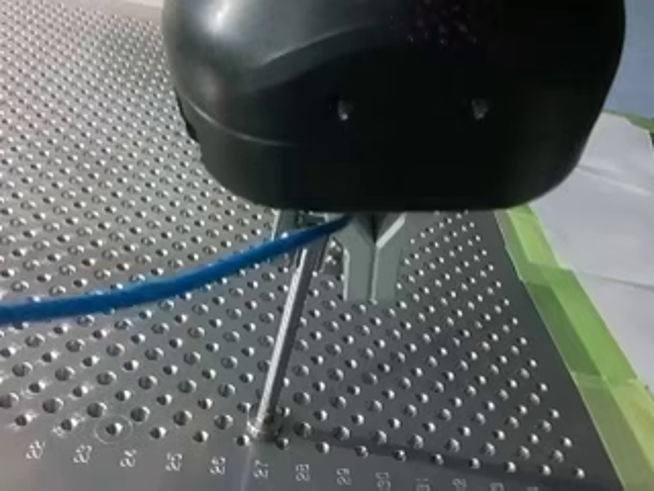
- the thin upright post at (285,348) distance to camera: 27.5 cm
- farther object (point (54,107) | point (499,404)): Point (54,107)
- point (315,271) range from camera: 39.4 cm
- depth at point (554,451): 33.8 cm
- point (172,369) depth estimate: 32.7 cm
